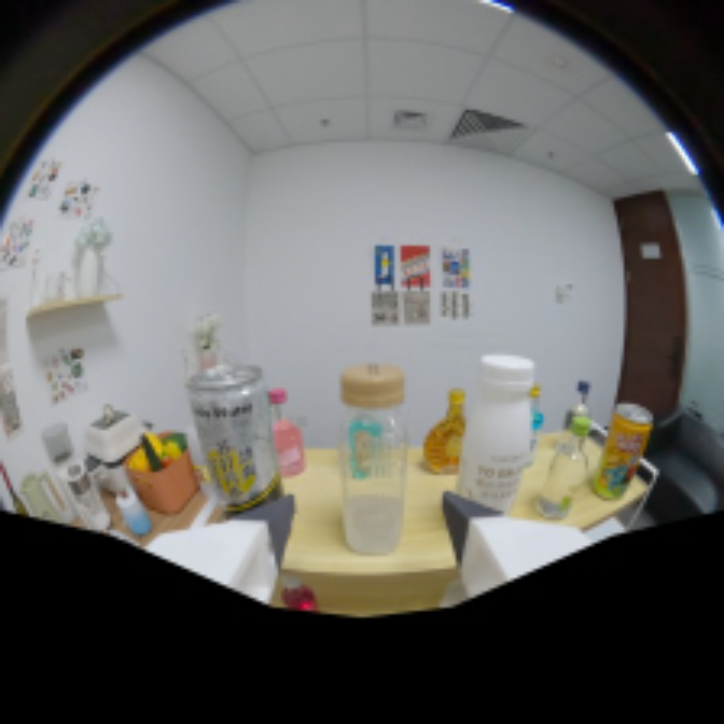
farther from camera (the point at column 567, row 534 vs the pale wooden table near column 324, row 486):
The pale wooden table near column 324, row 486.
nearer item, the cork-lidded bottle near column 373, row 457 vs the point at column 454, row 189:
The cork-lidded bottle near column 373, row 457.
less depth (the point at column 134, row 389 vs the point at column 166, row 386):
The point at column 134, row 389.
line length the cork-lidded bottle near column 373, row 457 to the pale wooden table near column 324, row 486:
0.14 m.
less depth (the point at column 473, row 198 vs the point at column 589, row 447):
The point at column 589, row 447.
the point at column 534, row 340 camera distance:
1.97 m.
